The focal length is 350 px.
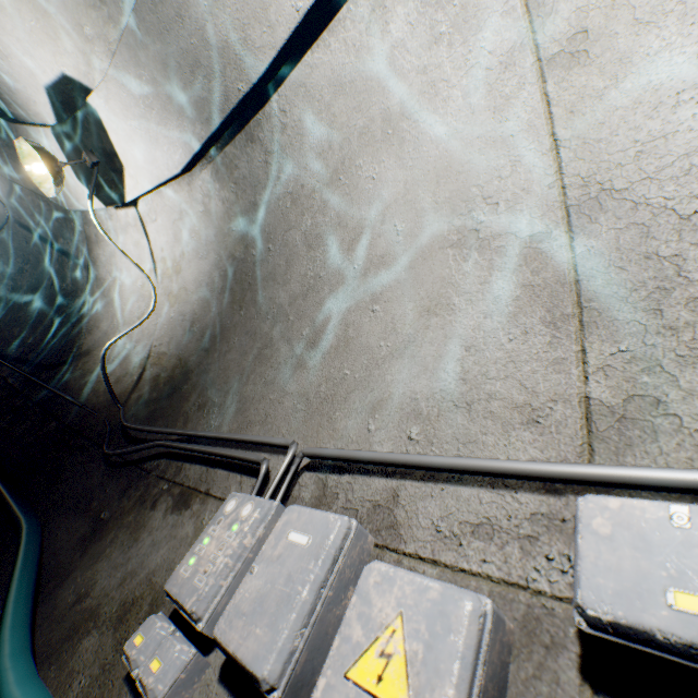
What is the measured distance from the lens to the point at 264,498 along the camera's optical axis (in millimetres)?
1313

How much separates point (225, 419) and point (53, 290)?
14.3 ft

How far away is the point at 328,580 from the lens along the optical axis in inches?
34.4

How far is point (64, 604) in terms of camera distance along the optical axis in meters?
1.67

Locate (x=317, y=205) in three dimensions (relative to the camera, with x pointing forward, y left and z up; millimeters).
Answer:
(2072, 185, 852)

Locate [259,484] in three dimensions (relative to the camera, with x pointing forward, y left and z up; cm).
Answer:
(146, 38, -57)

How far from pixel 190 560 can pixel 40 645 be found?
3.27 ft

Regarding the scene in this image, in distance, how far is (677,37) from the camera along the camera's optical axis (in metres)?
0.96

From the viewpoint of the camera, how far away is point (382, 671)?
617mm

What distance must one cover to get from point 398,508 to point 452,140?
4.69 feet

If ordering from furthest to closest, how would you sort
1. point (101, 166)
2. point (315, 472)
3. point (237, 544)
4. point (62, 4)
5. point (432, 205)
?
point (101, 166) → point (62, 4) → point (432, 205) → point (315, 472) → point (237, 544)

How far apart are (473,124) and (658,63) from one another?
555mm

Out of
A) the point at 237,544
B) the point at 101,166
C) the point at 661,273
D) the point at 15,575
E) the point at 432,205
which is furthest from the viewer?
the point at 101,166

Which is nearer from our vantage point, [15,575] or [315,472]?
[315,472]

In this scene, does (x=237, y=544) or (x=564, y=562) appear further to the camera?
(x=237, y=544)

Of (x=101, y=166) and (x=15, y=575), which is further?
(x=101, y=166)

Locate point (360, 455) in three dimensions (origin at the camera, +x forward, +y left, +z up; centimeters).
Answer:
(117, -4, -36)

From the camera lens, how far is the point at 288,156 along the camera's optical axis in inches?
86.7

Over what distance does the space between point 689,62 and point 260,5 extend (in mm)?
1917

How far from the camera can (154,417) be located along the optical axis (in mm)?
2824

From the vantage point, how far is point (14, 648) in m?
1.35

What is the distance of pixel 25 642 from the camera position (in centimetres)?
138

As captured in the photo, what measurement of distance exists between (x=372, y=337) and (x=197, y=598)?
43.2 inches
